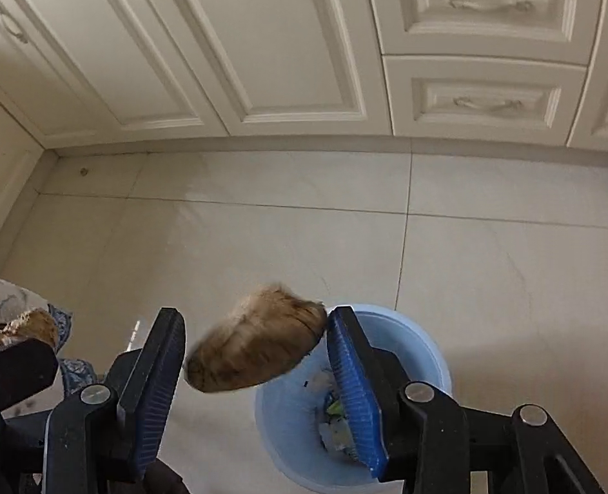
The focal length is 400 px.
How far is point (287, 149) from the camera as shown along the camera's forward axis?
0.98 meters

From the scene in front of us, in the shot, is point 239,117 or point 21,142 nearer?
point 239,117

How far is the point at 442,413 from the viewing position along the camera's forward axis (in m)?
0.08

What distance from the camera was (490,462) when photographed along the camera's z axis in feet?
0.24

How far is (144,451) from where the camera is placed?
7.4 cm

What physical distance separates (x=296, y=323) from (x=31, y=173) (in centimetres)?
141.0

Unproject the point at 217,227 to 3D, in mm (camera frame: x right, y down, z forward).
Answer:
(-204, -46, 928)

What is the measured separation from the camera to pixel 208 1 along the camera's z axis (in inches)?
22.99

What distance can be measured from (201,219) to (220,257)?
4.96 inches

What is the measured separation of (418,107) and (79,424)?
0.78 meters

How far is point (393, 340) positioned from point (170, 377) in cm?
48.3

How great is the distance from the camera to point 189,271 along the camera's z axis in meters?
0.89

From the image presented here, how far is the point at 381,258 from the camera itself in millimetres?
800

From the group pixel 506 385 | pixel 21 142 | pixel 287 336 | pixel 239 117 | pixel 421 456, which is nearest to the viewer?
pixel 421 456

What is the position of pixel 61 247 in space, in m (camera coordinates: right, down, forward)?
(-0.720, 0.014, 1.035)

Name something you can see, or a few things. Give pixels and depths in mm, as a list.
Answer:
- bin [303,437]: 550 mm

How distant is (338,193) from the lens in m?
0.89

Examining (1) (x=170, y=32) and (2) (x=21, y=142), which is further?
(2) (x=21, y=142)
